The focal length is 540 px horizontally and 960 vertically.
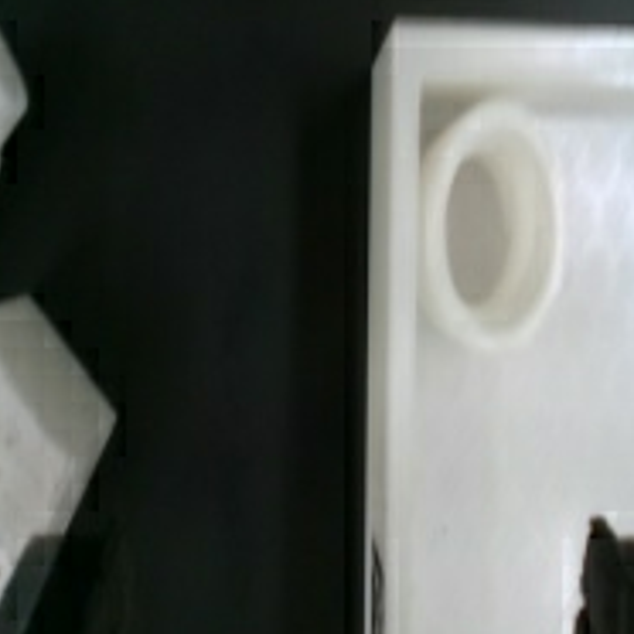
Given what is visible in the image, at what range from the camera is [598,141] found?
151 mm

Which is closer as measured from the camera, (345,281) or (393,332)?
(393,332)

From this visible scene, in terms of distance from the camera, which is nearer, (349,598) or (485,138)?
(485,138)

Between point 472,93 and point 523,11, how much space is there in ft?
0.122

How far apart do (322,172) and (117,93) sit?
0.056m

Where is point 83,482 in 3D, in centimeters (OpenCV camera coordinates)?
(-5.7, 2.2, 13.2)

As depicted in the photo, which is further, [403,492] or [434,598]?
[434,598]

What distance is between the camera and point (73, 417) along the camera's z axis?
13.2cm

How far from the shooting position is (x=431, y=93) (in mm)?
124

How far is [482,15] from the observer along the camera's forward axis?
0.148 metres

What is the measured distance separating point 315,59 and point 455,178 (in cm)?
4.2

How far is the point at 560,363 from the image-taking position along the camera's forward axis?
15.4 cm

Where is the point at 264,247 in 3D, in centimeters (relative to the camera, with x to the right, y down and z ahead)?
(-1.5, -1.1, 14.9)

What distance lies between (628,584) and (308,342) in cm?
9.1

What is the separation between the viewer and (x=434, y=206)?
12.0 cm

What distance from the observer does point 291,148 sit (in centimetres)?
14.8

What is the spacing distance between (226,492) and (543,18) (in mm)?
116

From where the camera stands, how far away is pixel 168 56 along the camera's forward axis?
0.145 meters

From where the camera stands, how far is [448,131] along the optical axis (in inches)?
4.84

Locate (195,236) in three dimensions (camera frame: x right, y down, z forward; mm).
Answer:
(-33, -12, 148)
